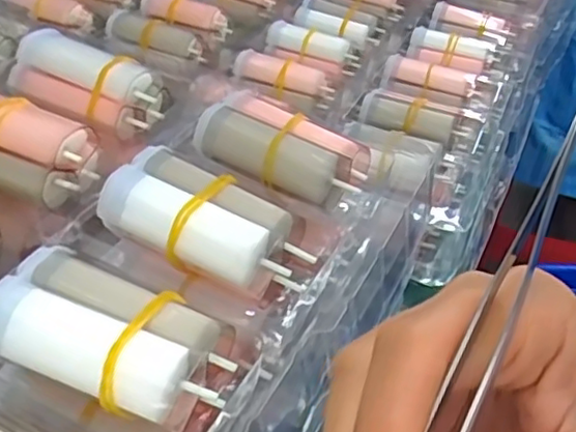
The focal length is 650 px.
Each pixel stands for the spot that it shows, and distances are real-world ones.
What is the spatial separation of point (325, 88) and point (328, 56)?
0.042 m

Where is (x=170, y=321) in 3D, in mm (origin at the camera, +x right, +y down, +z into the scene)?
(-33, 30, 195)

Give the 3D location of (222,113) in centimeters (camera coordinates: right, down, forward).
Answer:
(-2.6, -4.1, 26.4)

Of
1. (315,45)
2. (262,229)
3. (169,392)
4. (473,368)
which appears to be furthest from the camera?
(315,45)

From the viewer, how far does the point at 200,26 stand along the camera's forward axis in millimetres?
478

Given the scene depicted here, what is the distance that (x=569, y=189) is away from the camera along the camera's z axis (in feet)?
3.495

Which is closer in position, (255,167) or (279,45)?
(255,167)

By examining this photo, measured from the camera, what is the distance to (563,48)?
60.7cm

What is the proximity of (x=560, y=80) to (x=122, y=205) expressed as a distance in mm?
890

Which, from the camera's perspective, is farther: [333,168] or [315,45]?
[315,45]

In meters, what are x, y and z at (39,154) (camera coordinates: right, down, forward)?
(-0.091, -0.023, 0.252)

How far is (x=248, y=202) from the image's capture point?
0.230 meters

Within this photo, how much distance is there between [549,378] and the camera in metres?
0.156

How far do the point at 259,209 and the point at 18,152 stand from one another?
96 mm

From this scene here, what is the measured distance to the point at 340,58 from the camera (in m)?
0.451

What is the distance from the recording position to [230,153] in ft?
0.864

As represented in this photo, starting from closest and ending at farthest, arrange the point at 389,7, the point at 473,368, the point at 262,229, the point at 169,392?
1. the point at 473,368
2. the point at 169,392
3. the point at 262,229
4. the point at 389,7

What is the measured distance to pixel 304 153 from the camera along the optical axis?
0.826 ft

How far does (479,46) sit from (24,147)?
32.8cm

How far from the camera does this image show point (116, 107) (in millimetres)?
284

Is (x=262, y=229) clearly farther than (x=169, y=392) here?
Yes

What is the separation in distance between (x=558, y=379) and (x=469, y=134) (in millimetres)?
276

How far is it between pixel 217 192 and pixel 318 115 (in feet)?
0.680
